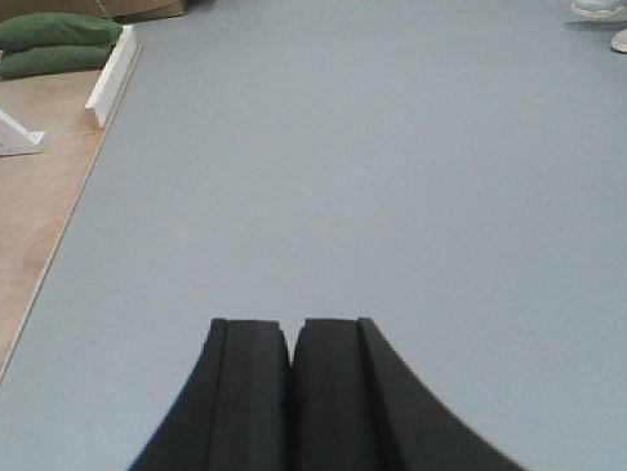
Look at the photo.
**Question:** In this image, is point (35, 52) over 4.9 m away from the camera? Reply YES or NO.
**Answer:** NO

**Question:** Could you estimate how far point (545, 16) is from the camera? Answer in m. Just the number.
**Answer:** 2.40

**Question:** Determine whether point (276, 56) is positioned at a distance of less than 1 m from the camera. Reply YES or NO.
**Answer:** NO

**Question:** How far away does point (318, 256) sit from the point where this was shot? Answer in m. Just the number.
**Answer:** 1.48

**Question:** Do you think point (408, 266) or point (182, 3) is closer to the camera?
**Answer:** point (408, 266)

**Question:** please estimate depth for point (471, 70)
Answer in m. Just the number.
**Answer:** 2.12

